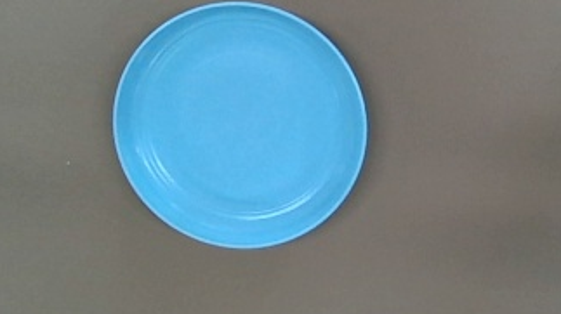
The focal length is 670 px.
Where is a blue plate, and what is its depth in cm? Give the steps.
Position in the image: (237, 115)
Opposite edges: (113, 124), (365, 124)
Size in the image = 365 − 113 = 252 px
Actual size ≈ 20.0 cm
Distance = focal length × actual size ÷ size in the image = 670 × 20.0 ÷ 252 = 53.2 cm
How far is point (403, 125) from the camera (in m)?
0.547
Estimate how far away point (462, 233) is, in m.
0.566
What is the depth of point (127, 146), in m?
0.537
